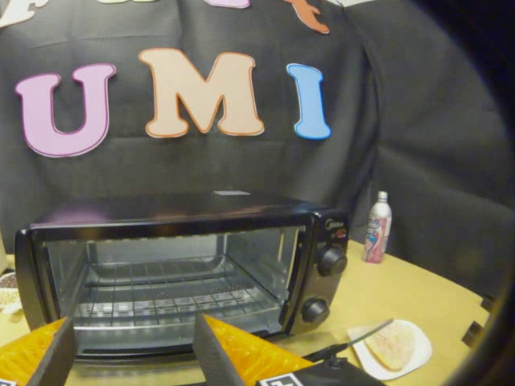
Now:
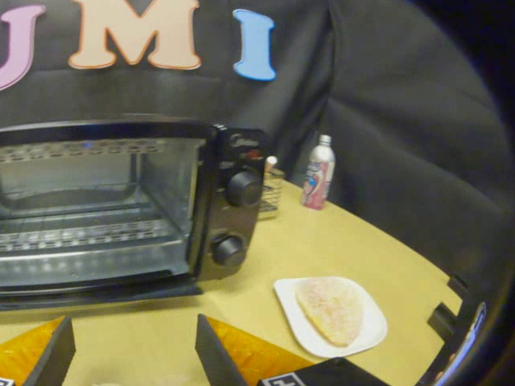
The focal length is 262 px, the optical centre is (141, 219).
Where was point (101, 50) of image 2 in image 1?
[174, 118]
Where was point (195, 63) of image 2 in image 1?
[260, 128]
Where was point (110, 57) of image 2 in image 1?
[184, 125]
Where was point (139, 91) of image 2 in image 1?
[211, 159]
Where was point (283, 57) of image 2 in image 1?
[335, 110]
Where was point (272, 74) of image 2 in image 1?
[327, 131]
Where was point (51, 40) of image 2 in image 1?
[124, 103]
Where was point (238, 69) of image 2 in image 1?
[298, 130]
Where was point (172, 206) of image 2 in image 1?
[268, 278]
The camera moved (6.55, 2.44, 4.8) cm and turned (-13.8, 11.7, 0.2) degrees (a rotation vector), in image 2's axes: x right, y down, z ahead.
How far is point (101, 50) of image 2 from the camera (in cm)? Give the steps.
In image 1: (174, 118)
Lens distortion: too large to triangulate
Estimated depth ≈ 54.1 cm
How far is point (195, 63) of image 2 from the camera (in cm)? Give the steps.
In image 1: (260, 128)
Lens distortion: too large to triangulate
Estimated depth ≈ 60.3 cm
